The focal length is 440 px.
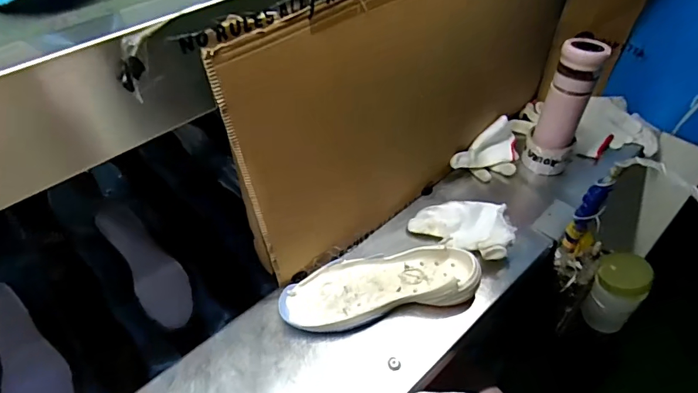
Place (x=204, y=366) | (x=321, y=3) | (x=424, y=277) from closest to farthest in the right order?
(x=321, y=3)
(x=204, y=366)
(x=424, y=277)

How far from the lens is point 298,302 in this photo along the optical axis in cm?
62.4

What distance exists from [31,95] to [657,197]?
1.193 m

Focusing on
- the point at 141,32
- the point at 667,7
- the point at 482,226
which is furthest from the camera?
the point at 667,7

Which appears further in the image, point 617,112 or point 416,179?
point 617,112

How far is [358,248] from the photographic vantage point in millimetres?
716

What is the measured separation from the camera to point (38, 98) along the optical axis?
0.622 m

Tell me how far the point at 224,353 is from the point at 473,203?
46.0 cm

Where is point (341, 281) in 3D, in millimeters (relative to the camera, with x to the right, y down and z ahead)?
(-12, 126, 650)

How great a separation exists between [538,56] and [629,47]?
188 mm

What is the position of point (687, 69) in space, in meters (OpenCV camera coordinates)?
(0.651, -0.244, 0.843)

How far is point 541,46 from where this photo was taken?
0.864 metres

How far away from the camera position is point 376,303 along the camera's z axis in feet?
2.031

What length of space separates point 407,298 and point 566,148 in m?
0.419

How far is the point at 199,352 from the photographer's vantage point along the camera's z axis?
60.1cm

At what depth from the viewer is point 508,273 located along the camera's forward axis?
2.234 feet

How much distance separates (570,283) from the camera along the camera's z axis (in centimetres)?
75.0

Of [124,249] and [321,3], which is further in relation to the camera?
[124,249]

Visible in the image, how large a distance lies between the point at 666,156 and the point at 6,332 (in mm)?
1215

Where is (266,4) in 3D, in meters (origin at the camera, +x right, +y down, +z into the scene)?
(-0.076, -0.175, 0.399)

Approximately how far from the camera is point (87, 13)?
365mm

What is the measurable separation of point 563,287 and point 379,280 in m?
0.352

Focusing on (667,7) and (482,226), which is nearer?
(482,226)
